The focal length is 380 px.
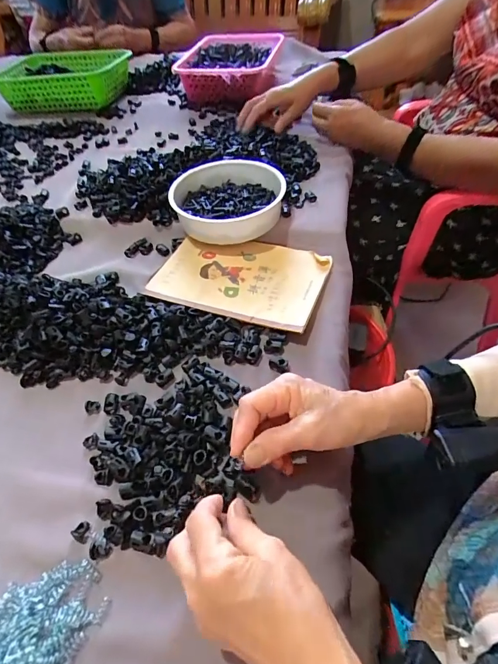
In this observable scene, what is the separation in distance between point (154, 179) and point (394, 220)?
0.460 metres

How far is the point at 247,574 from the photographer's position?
0.740 feet

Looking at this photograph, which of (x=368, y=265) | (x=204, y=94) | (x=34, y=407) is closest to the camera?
(x=34, y=407)

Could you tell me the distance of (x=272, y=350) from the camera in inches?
16.52

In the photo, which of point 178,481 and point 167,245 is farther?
point 167,245

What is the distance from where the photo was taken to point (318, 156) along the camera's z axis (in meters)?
0.675

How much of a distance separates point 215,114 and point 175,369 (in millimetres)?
652

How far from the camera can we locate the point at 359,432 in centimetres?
30.4

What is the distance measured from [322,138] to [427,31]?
332 millimetres

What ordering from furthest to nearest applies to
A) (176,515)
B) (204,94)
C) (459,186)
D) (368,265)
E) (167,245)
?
1. (204,94)
2. (368,265)
3. (459,186)
4. (167,245)
5. (176,515)

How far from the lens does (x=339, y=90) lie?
79.5cm

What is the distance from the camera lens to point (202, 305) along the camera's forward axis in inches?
18.20

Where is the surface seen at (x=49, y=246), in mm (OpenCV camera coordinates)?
(-295, -126, 558)

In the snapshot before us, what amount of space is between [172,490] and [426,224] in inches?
24.32

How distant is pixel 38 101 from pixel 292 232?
75.6cm

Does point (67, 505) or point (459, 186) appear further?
point (459, 186)

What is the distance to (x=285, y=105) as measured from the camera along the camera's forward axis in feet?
2.413

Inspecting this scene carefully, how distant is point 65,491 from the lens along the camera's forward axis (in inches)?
13.19

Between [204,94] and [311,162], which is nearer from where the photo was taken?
[311,162]

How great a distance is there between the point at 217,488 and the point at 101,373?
17.7cm

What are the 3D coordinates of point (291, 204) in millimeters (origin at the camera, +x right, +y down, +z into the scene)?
(63, -191, 572)

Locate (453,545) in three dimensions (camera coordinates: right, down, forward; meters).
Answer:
(0.173, 0.180, 0.332)

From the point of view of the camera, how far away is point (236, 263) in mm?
507
